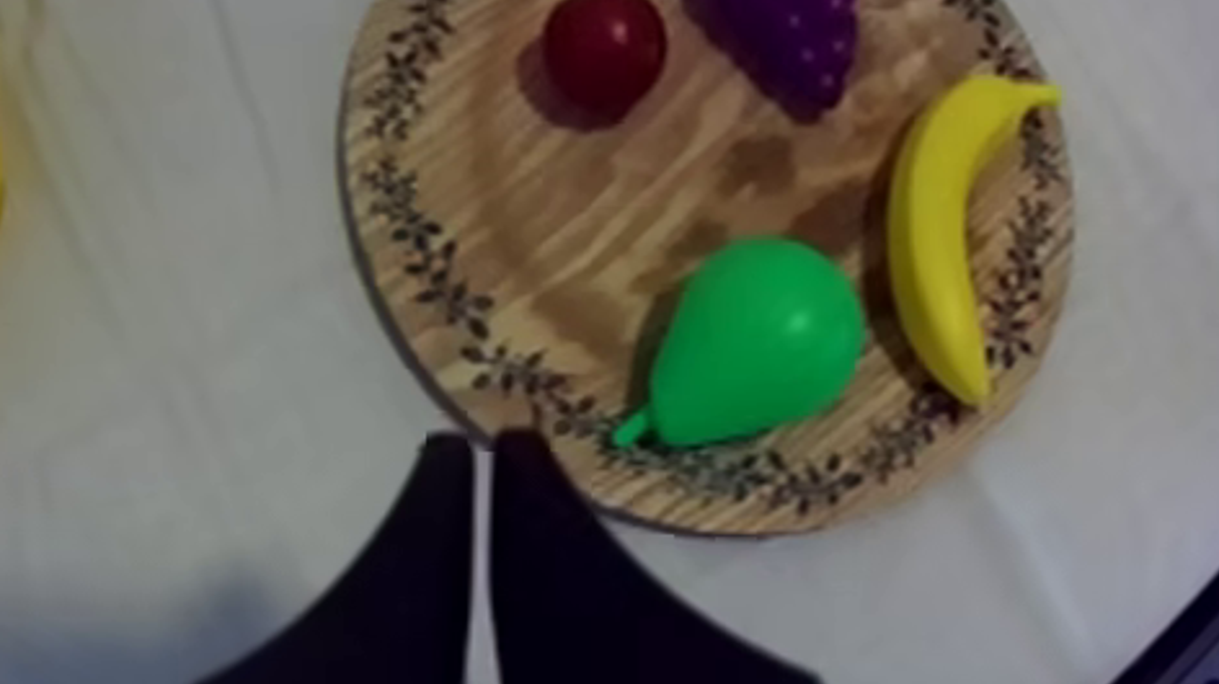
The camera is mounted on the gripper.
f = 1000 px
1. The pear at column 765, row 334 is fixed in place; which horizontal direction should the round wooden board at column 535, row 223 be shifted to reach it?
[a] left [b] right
b
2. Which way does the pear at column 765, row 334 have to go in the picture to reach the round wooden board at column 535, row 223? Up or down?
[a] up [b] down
a
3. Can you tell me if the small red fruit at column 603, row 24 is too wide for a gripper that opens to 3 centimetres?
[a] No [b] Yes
b
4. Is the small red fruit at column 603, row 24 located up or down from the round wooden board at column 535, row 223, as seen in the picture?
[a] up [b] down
a
